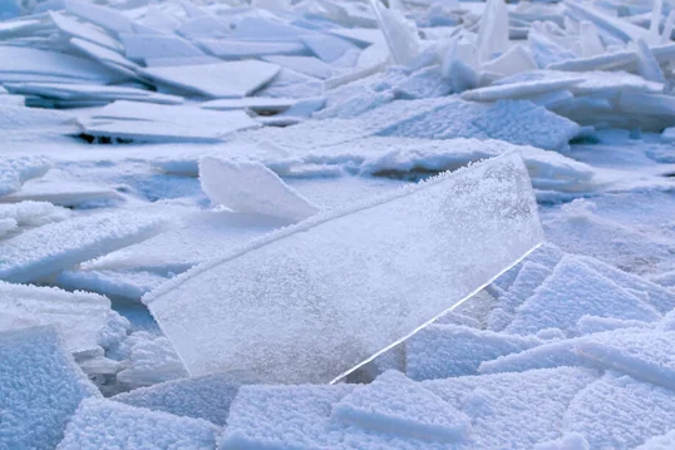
Operator: Quick one: depth of the ice chunk located at x=363, y=261?
[a] 1090 cm
[b] 168 cm
[c] 313 cm
[d] 584 cm
Robot: b
